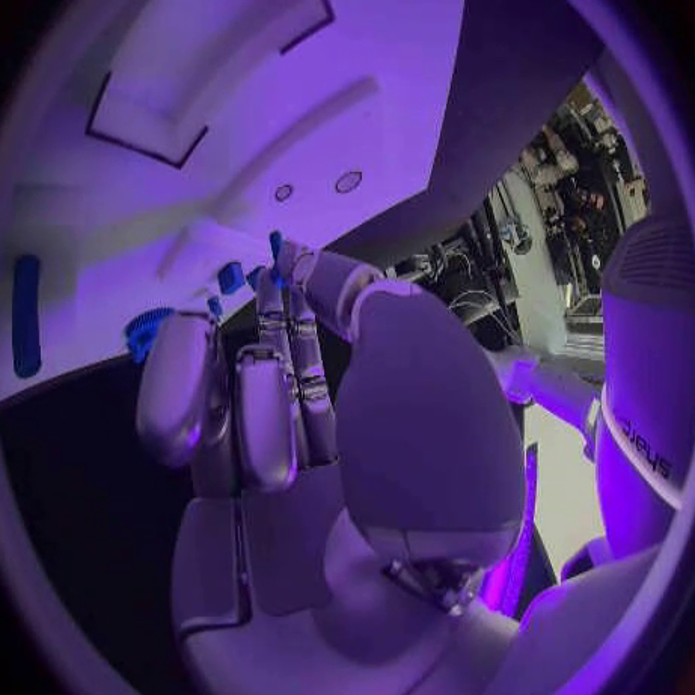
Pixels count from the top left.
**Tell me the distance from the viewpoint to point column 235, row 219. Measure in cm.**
11.4 cm

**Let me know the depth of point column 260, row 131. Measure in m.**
0.071 m

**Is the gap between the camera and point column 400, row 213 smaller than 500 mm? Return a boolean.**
true

